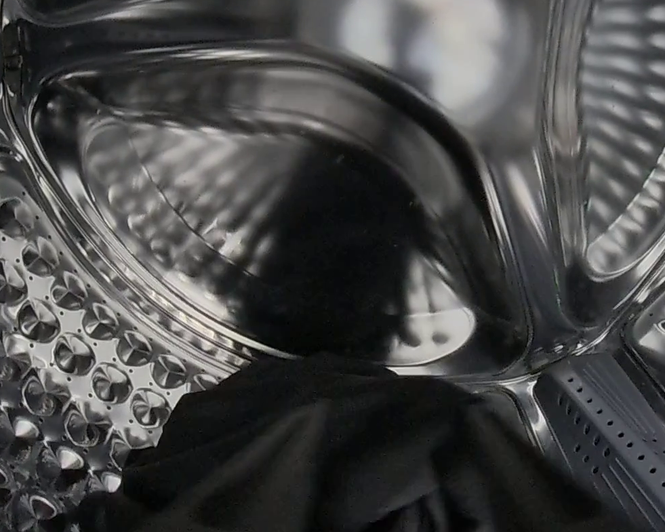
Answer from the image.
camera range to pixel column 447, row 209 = 18.6 cm
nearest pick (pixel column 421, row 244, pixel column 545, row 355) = Pixel column 421, row 244
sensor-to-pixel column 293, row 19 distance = 13.9 cm
